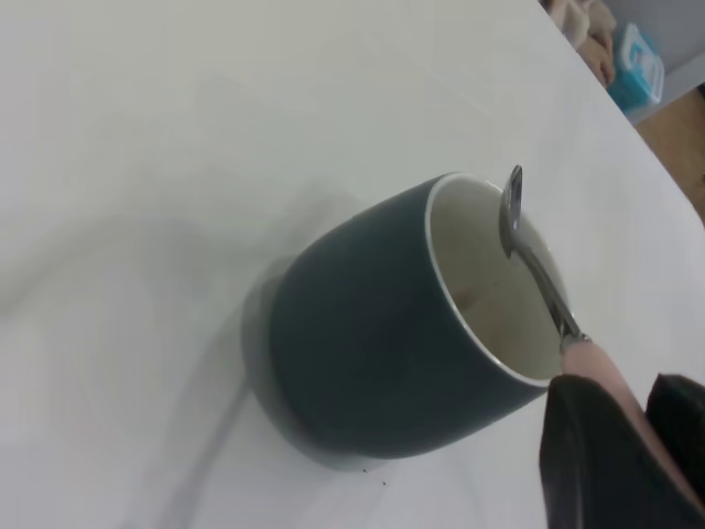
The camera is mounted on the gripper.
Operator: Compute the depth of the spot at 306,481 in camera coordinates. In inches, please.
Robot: 10.0 in or so.
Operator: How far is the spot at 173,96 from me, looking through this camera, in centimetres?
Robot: The depth is 29.5 cm.
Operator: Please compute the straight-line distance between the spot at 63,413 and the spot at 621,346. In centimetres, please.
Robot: Roughly 40.2 cm.
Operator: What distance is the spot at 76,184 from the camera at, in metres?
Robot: 0.242 m, roughly.
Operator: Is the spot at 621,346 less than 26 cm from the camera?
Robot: no
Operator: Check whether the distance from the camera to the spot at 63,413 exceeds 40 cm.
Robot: no
